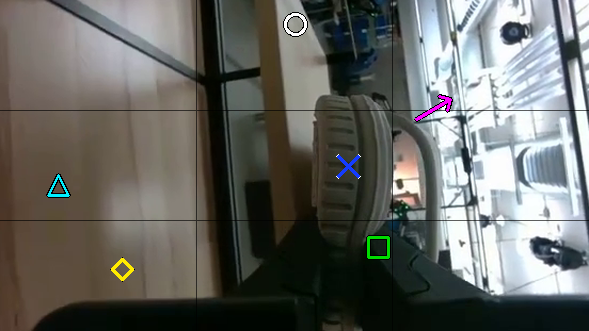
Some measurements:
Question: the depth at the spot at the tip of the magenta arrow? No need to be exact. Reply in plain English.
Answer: Measured from the camera, the spot at the tip of the magenta arrow is 378 centimetres away.

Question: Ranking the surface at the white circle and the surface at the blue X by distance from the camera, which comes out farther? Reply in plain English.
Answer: As for the surface at the white circle and the surface at the blue X, the farther away is the surface at the white circle.

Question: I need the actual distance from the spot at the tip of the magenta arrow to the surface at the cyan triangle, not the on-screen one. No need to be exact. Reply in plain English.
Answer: The actual distance between the spot at the tip of the magenta arrow and the surface at the cyan triangle is close to 411 centimetres.

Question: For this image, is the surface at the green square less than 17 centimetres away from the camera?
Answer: yes

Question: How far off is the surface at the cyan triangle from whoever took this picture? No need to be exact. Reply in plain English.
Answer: The surface at the cyan triangle is at a depth of 22 centimetres.

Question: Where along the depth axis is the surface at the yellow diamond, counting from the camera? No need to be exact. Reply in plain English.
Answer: The surface at the yellow diamond is at a depth of 26 centimetres.

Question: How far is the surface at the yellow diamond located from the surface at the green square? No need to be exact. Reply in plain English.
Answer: From the surface at the yellow diamond to the surface at the green square it is 24 centimetres.

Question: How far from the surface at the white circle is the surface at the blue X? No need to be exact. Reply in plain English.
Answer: As the crow flies, the surface at the blue X to the surface at the white circle is 18 centimetres.

